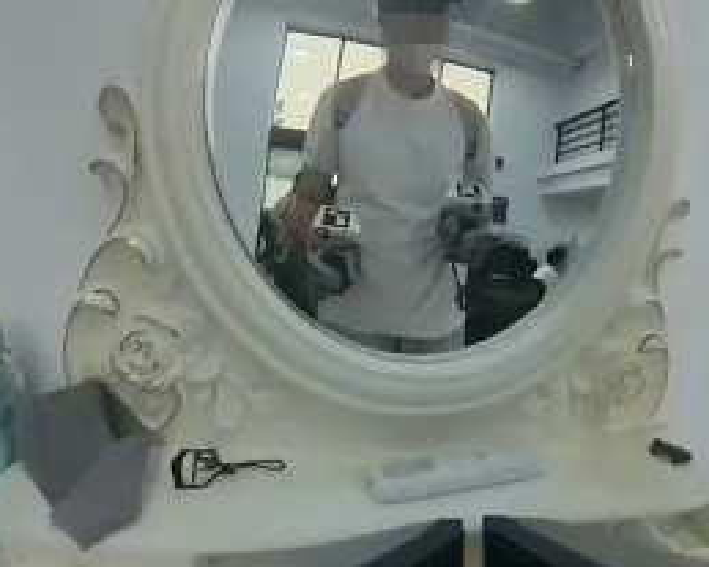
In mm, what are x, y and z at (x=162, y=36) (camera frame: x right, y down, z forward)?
(-171, -209, 333)

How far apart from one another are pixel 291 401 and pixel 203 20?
35.3 centimetres

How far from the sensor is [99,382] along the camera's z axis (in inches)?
14.28

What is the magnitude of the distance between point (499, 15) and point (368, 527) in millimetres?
523

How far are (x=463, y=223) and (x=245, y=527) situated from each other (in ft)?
1.140

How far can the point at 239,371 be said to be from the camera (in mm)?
381

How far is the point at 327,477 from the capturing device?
358 millimetres

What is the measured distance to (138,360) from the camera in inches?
14.08

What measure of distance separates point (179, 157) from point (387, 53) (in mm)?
223

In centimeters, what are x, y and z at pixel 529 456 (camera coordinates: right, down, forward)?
(17.1, 17.5, 36.8)

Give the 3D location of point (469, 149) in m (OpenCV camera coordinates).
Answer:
(0.117, -0.144, 0.419)

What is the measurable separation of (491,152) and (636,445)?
407mm

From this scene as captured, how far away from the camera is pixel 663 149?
0.375 m

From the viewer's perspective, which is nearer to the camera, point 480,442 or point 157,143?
point 157,143

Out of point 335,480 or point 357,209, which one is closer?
point 335,480

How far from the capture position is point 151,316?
366 mm

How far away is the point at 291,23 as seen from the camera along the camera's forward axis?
15.16 inches

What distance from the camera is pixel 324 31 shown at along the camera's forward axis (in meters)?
0.390

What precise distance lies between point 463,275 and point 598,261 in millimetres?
153

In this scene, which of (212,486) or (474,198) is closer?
(212,486)

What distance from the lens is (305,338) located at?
0.376 meters
